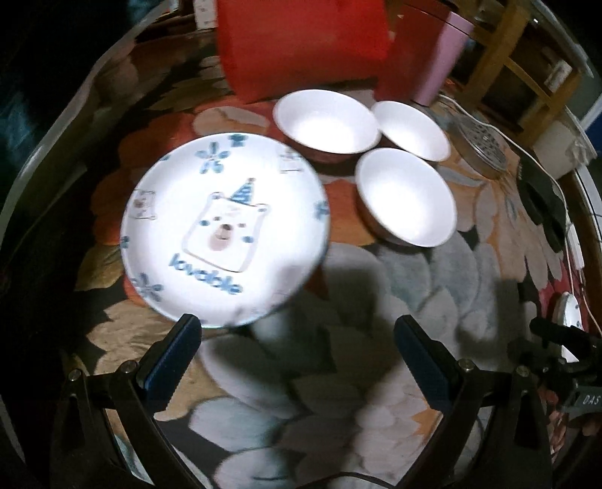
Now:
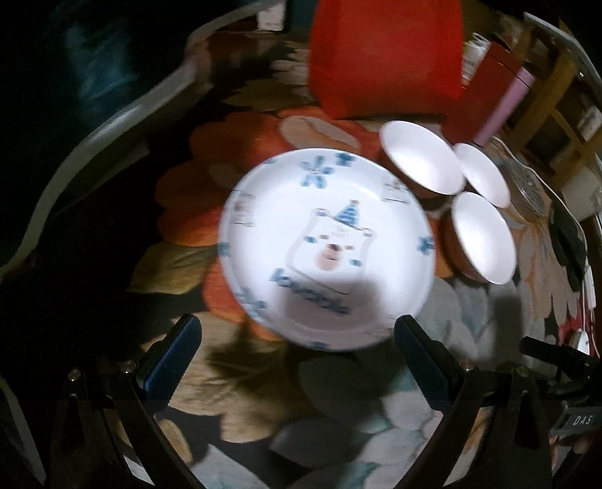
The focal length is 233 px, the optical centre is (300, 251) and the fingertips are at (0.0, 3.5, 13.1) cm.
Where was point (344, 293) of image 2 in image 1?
[235, 271]
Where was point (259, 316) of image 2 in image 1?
[154, 299]
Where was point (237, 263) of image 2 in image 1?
[136, 253]
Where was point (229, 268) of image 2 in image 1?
[127, 259]
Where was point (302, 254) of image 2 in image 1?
[195, 238]
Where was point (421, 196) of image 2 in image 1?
[325, 161]
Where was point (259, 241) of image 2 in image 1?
[159, 231]
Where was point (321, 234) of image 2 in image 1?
[214, 216]
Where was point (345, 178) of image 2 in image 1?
[242, 158]
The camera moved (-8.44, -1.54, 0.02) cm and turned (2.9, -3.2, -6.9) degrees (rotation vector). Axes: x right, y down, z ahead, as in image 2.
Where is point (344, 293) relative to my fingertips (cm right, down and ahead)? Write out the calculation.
In image 1: (235, 271)
Lens distortion: small
Corrected for the turn = (235, 271) rotated by (-2.9, 3.2, 6.9) degrees = (246, 275)
Parallax in x = 246 - 344 = -98 px
Pixels from centre = 246 - 300 = -54 px
Depth = (focal length * move right - pixels from centre * move ahead) / parallax = (233 * (-8.44) - (-54) * 0.02) / (-98) = (-1966.52 - (-1.08)) / (-98) = -1965.44 / (-98) = 20.1 cm
Right of the camera = (x - centre x) * depth / focal length = (344 - 300) * 20.1 / 233 = 3.8 cm
Down from the camera = (y - centre y) * depth / focal length = (293 - 251) * 20.1 / 233 = 3.6 cm
From the fingertips = (right, down, depth) - fingertips = (3.8, 3.6, 20.1) - (0.0, 3.5, 13.1) = (3.8, 0.1, 7.0) cm
Between the fingers? no
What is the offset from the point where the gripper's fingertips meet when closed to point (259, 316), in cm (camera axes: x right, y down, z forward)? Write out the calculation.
In image 1: (154, 299)
Lens distortion: too large to triangulate
Depth ≈ 15.2 cm
Right of the camera ≈ -2.8 cm
Down from the camera ≈ 4.5 cm
From the fingertips = (right, down, depth) - fingertips = (-2.8, 4.5, 15.2) - (0.0, 3.5, 13.1) = (-2.8, 1.0, 2.1) cm
Between the fingers? no
